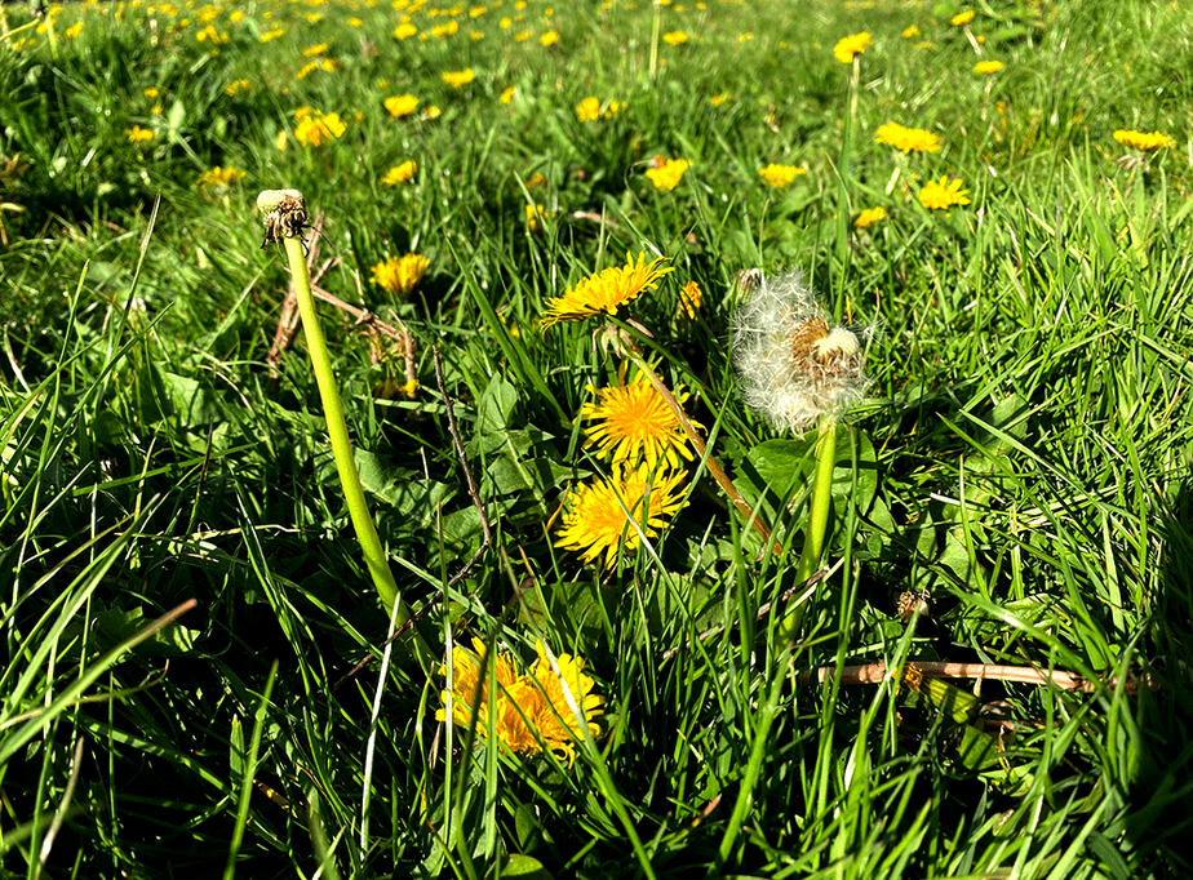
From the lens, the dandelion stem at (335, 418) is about 10.7 inches away.
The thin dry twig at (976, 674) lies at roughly 12.5 inches from the camera.
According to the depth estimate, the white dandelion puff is 12.2 inches from the camera.
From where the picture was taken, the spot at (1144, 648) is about 12.1 inches away.
